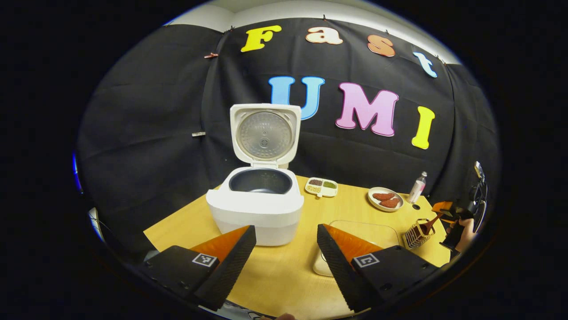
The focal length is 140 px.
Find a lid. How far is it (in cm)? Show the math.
Pixel: (265, 122)
Opposite edges: (231, 135), (298, 135)
Apparent size = 298 - 231 = 67 px
True size: about 24.3 cm
Depth = focal length * true size / apparent size = 140 * 24.3 / 67 = 50.8 cm
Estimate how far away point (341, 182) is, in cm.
82.0
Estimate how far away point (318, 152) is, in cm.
80.4
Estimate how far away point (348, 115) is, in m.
0.681
